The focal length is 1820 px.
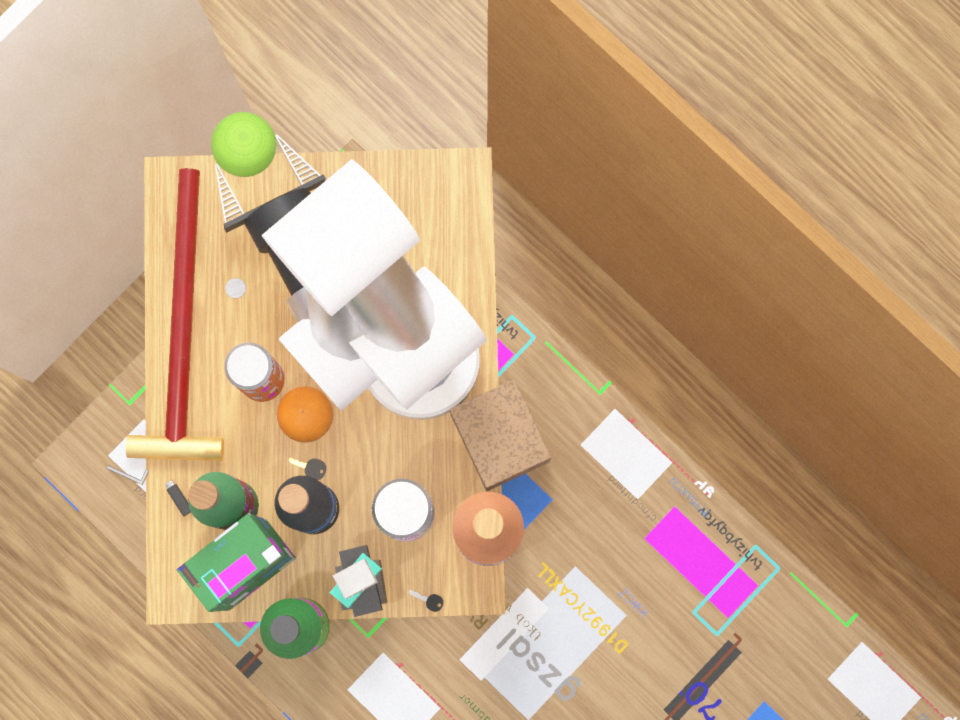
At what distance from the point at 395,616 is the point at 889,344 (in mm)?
648

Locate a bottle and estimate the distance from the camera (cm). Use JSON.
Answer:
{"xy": [221, 500], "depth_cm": 192.5}

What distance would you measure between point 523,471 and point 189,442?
1.273 ft

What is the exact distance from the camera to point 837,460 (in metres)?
2.83

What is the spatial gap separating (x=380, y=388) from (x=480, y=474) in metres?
0.16

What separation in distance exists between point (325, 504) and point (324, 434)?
14.6 cm

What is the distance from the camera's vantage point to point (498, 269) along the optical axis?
10.035 feet

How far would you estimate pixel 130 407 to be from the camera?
213.6 cm

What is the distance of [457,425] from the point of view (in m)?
2.05

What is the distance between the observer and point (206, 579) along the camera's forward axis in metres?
1.94

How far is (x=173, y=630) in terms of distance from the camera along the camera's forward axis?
298.4cm

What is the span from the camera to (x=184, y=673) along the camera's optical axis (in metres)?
2.98

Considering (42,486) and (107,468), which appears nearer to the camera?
(107,468)

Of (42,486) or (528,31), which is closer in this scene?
(528,31)

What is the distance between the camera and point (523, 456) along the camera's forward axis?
2049 millimetres

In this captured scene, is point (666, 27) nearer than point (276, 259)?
No

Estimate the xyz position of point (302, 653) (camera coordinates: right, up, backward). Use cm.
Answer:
(-19.2, -31.7, -196.9)

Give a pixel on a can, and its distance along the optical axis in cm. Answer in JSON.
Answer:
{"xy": [403, 510], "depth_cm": 199.6}

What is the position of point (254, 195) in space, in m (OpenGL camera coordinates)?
(-0.268, 0.195, -2.166)
